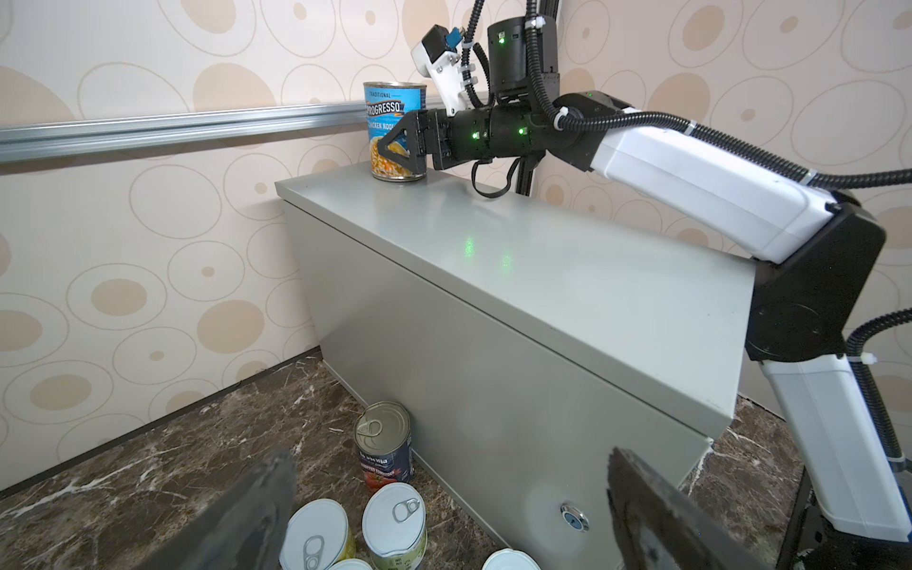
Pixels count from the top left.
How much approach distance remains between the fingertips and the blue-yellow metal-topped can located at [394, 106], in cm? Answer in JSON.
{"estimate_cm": 39.8}
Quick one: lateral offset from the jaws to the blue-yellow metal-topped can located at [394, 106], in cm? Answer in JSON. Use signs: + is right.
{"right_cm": -6.8}
